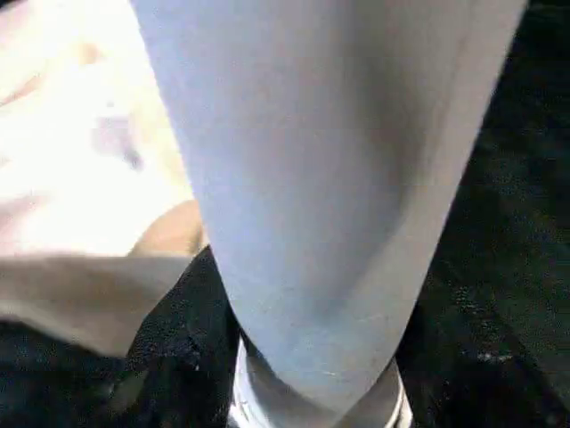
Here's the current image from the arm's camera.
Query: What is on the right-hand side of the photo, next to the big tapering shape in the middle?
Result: A very dark, almost black area
Query: Using depth, how far is the spot at (553,239) from the point near (329,177) (centimetres)?
Result: About 23.8 cm
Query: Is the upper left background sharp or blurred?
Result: It is blurred and washed out with bright light.
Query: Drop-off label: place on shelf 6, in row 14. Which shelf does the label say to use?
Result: The label says to use shelf 6.
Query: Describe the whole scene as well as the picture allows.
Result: A large, smooth, pale grey shape fills the middle of the view and narrows towards the bottom, with dark shapes on both sides of its lower end. The upper left is very bright and washed out, while the right side is nearly black. The image is too blurry to say for sure what the objects are.
